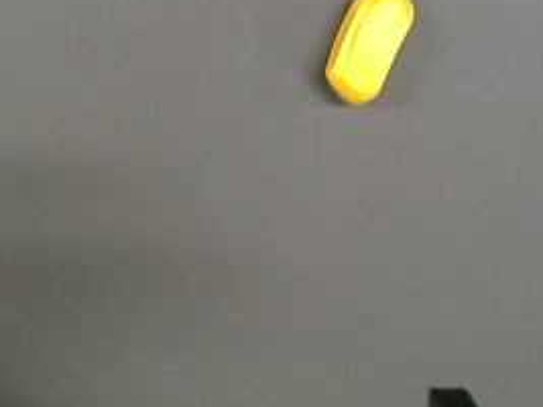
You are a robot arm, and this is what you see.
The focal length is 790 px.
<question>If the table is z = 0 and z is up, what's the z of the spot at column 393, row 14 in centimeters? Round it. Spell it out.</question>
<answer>four centimetres</answer>
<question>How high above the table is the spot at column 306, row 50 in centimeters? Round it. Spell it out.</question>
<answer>zero centimetres</answer>
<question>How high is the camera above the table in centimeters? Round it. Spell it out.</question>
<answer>fifty-six centimetres</answer>
